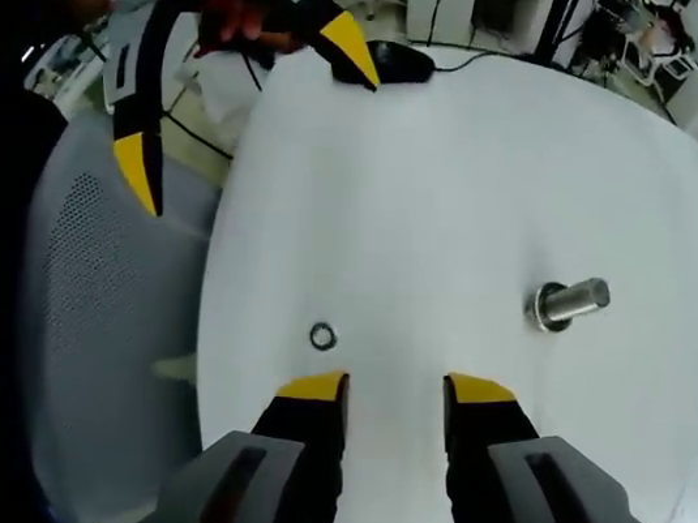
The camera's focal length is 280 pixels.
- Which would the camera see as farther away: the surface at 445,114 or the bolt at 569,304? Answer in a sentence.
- My answer is the surface at 445,114.
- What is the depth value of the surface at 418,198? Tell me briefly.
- 20.4 centimetres, roughly.
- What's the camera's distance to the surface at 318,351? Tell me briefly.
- Around 18.1 centimetres.
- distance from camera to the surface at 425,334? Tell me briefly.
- 17.4 centimetres from the camera.
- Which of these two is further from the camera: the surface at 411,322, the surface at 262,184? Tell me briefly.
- The surface at 262,184, by depth.
